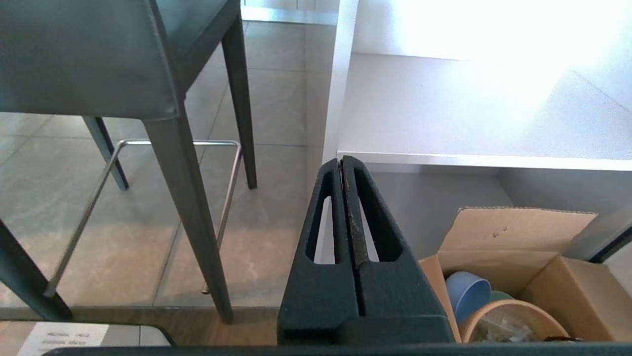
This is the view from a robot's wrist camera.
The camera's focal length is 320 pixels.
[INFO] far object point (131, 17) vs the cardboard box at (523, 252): The cardboard box at (523, 252).
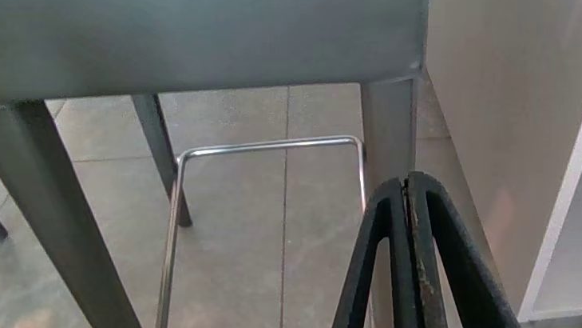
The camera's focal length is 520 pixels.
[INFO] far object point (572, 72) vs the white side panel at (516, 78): The white side panel at (516, 78).
